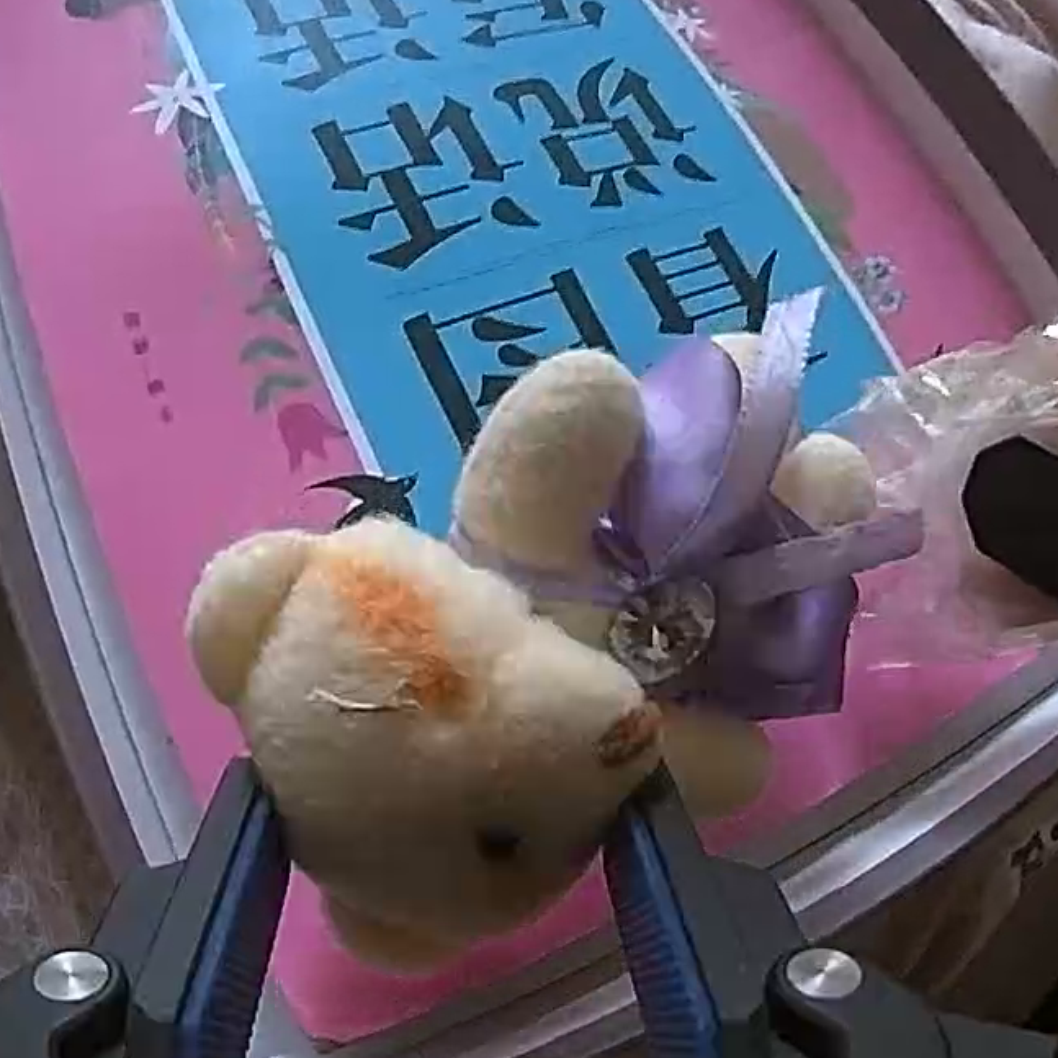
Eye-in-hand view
Locate the small cream teddy bear with one point. If something is missing from the image, reply "n/a".
(447,692)

